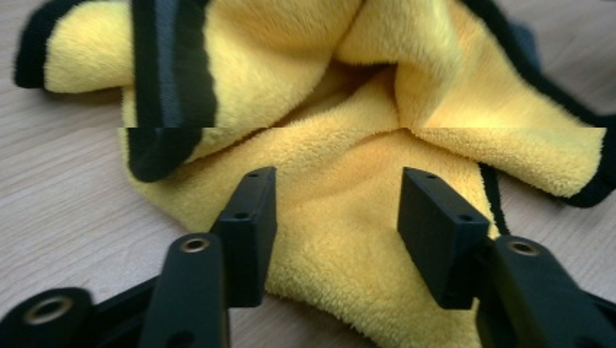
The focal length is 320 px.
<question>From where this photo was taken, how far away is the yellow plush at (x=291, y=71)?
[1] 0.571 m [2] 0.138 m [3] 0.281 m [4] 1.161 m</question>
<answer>2</answer>
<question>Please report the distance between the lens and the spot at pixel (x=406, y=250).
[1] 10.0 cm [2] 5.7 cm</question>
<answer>1</answer>
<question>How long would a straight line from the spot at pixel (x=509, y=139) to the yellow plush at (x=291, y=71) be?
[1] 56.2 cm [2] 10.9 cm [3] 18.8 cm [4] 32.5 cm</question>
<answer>2</answer>
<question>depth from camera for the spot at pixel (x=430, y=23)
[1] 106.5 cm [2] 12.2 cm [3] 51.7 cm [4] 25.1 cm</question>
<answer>2</answer>
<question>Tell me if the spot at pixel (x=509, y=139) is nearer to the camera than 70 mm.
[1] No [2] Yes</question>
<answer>1</answer>
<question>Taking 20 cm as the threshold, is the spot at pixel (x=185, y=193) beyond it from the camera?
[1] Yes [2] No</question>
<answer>2</answer>
